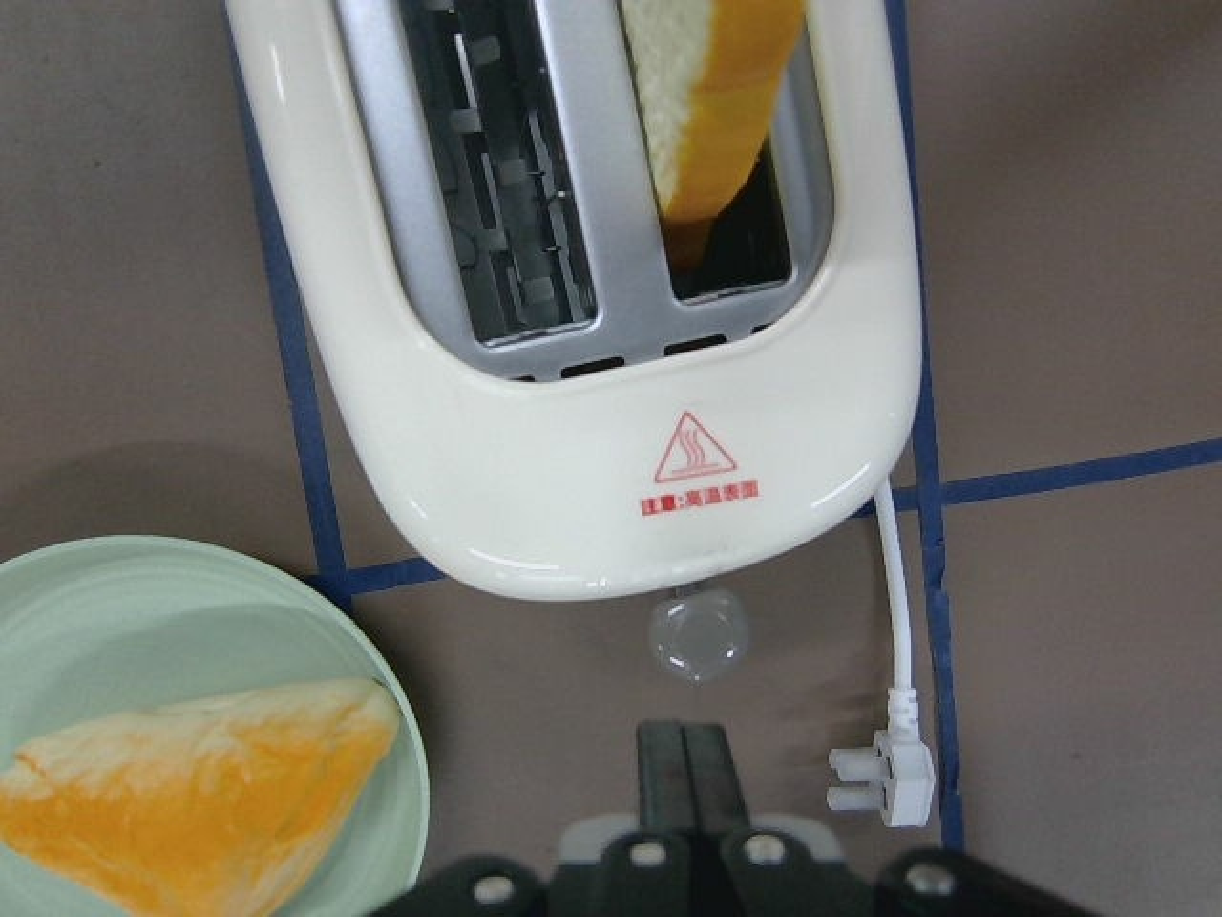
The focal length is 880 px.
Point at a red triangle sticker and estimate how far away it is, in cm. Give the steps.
Position in the image: (694, 453)
Endpoints: (686, 413), (696, 477)
Size in pixels = sqrt((696 - 686)**2 + (477 - 413)**2) = 65 px
Actual size ~ 1.4 cm
Depth = focal length * actual size / size in pixels = 880 * 1.4 / 65 = 19.0 cm
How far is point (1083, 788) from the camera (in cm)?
38.1
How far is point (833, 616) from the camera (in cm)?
35.9
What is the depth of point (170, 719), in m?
0.306
